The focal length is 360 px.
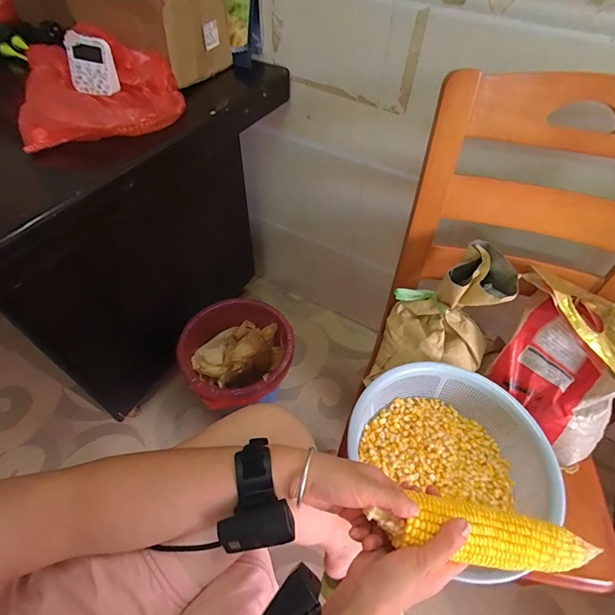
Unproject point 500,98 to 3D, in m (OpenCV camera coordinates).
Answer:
(0.264, -0.286, 0.493)

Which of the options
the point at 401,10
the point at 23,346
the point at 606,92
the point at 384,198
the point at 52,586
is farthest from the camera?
the point at 23,346

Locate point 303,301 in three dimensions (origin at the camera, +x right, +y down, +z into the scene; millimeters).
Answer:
(-15, -21, 1334)

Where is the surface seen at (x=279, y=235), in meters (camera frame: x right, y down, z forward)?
(-0.096, -0.250, 1.259)

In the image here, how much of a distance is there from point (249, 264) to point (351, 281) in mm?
352

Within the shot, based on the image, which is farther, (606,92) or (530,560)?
(606,92)

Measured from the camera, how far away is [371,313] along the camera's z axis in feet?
4.050

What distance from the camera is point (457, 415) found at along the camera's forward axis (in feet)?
2.042

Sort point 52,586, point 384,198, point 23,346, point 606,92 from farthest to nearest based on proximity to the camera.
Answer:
1. point 23,346
2. point 384,198
3. point 606,92
4. point 52,586

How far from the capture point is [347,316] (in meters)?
1.281

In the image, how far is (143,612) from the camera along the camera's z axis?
1.111 ft

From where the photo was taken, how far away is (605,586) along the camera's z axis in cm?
50.3

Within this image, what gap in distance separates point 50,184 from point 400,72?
39.48 inches

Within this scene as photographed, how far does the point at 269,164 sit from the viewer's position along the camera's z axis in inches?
41.53

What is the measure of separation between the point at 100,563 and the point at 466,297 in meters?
0.558

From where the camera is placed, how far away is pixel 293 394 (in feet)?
3.560

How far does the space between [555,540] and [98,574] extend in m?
0.444

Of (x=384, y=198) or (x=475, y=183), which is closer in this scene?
(x=475, y=183)

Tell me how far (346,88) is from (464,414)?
68.5cm

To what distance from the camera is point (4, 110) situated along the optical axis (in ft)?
2.751

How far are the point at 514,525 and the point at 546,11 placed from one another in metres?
0.696

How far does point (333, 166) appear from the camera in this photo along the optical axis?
96.4 centimetres

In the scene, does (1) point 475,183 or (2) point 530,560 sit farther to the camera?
(1) point 475,183
